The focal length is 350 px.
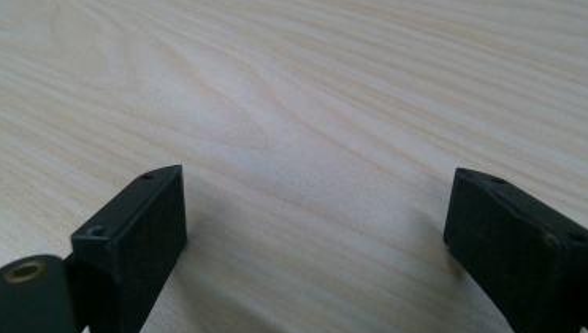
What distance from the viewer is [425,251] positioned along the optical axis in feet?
0.34

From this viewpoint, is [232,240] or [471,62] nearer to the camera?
[232,240]

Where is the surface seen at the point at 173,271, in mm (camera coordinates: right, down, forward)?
(-34, 30, 97)

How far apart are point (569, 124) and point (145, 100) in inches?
6.11

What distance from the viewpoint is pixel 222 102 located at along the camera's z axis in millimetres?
127

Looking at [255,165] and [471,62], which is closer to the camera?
[255,165]

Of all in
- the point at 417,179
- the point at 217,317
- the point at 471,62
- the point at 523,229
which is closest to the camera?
the point at 523,229

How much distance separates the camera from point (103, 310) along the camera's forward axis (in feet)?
0.20

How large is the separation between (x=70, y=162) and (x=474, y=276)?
0.12 metres

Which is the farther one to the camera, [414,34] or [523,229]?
[414,34]

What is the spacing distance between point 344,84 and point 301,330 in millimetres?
87

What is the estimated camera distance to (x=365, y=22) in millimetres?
149

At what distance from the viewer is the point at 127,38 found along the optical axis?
0.14m

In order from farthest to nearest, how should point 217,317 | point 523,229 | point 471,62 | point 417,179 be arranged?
1. point 471,62
2. point 417,179
3. point 217,317
4. point 523,229

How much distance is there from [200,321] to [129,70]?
98 millimetres

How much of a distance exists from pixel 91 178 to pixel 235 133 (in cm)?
5.0

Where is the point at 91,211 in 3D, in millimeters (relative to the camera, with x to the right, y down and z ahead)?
(-63, 14, 105)

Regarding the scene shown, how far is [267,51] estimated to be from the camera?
5.49 inches

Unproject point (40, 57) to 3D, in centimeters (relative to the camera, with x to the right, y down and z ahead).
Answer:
(-10.4, -4.4, 13.5)

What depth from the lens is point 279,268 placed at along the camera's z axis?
0.10 meters

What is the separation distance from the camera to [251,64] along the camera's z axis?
136 millimetres

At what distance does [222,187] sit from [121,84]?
0.201 feet

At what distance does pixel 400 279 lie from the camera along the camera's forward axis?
0.324 feet
